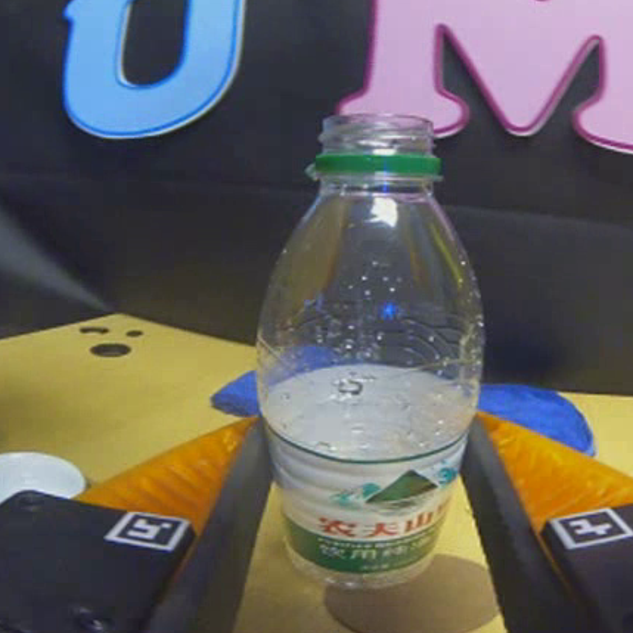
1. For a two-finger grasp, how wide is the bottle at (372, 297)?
6.1 centimetres
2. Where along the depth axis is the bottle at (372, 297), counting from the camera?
10.7 centimetres
